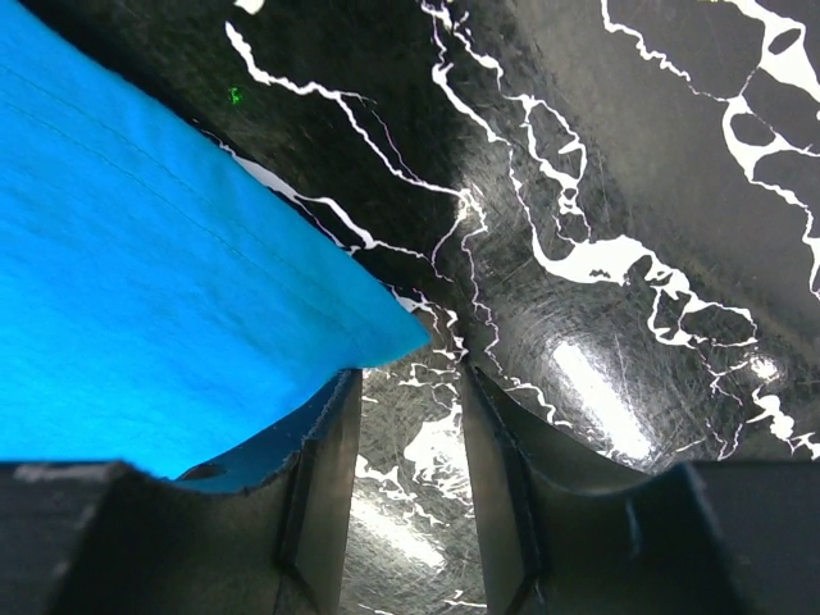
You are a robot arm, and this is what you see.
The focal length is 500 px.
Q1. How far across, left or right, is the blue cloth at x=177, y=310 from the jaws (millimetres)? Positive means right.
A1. -62

